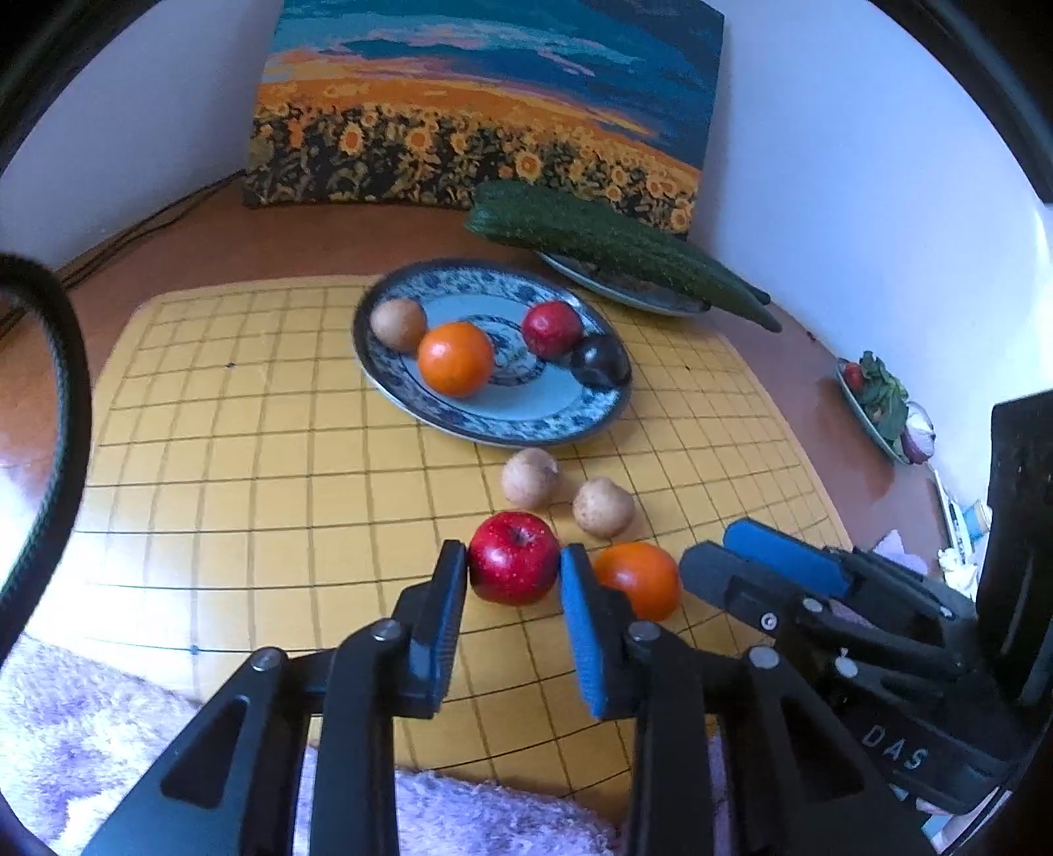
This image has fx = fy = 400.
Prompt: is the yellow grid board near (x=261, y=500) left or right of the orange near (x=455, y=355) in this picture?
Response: left

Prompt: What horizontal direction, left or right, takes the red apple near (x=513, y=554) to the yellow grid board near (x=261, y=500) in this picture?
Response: left

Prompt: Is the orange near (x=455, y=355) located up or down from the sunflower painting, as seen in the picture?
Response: down

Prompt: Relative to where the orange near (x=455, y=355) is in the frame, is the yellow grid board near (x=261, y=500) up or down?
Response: down

